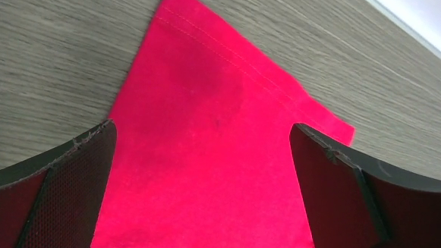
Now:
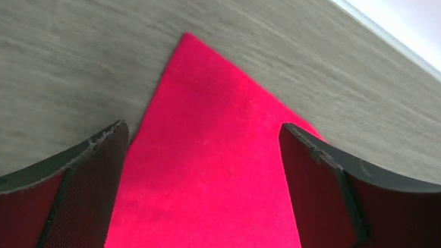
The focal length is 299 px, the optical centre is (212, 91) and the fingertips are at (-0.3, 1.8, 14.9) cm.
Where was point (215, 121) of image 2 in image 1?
[202, 70]
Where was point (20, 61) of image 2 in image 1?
[11, 3]
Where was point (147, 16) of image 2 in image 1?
out of view
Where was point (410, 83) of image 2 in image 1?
[393, 45]
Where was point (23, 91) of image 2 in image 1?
[14, 33]
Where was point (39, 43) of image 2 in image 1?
out of view
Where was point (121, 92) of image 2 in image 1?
[110, 38]
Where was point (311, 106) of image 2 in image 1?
[295, 63]
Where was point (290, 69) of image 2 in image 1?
[274, 25]
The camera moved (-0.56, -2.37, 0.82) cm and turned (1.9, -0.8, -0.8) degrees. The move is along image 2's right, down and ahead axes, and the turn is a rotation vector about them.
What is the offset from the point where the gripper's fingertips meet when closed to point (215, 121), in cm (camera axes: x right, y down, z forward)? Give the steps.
Match in image 1: (202, 70)
Lens distortion: small
Corrected for the turn = (202, 70) rotated by (-1.9, 0.8, 0.8) degrees = (206, 80)
Shift in y = 80 - 121 = -41 px
Pixels from centre = 80 - 91 = -11 px
Depth = (focal length * move down - pixels from centre * move ahead) / shift = (299 * (-2.37) - (-11) * 0.82) / (-41) = (-708.63 - (-9.02)) / (-41) = -699.61 / (-41) = 17.1 cm
Right of the camera = (x - centre x) * depth / focal length = (215 - 212) * 17.1 / 299 = 0.2 cm
Down from the camera = (y - centre y) * depth / focal length = (121 - 91) * 17.1 / 299 = 1.7 cm
Offset = (right, down, depth) - fingertips = (0.2, 1.7, 17.1) - (-0.3, 1.8, 14.9) = (0.5, -0.1, 2.2) cm
Between the fingers? maybe
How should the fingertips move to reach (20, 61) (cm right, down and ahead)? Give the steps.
Match in image 1: (11, 3)
Lens distortion: small
Corrected for the turn = (11, 3) rotated by (-1.9, 0.8, 0.8) degrees = (20, 12)
Shift in y = 12 - 61 = -49 px
Pixels from centre = 12 - 91 = -79 px
Depth = (focal length * move down - pixels from centre * move ahead) / shift = (299 * (-2.37) - (-79) * 0.82) / (-49) = (-708.63 - (-64.78)) / (-49) = -643.85 / (-49) = 13.1 cm
Right of the camera = (x - centre x) * depth / focal length = (20 - 212) * 13.1 / 299 = -8.4 cm
Down from the camera = (y - centre y) * depth / focal length = (61 - 91) * 13.1 / 299 = -1.3 cm
Offset = (right, down, depth) - fingertips = (-8.4, -1.3, 13.1) - (-0.3, 1.8, 14.9) = (-8.1, -3.1, -1.8) cm
Between the fingers? no
